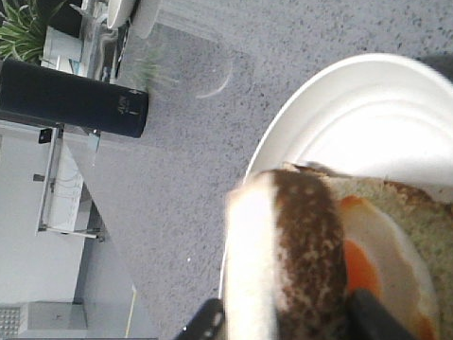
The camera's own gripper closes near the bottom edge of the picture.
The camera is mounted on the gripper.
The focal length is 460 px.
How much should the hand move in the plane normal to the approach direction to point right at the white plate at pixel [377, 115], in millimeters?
Right: 40mm, then up: 34mm
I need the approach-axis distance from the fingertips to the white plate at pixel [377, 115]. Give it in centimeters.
11.5cm
